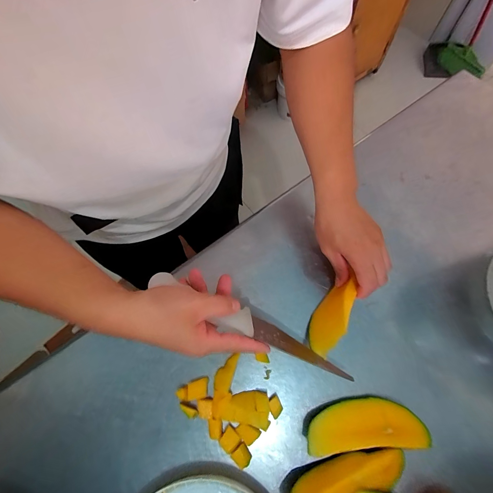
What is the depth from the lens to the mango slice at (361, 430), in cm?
30.2
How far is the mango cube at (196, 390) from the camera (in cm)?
32.7
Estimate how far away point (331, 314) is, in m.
0.31
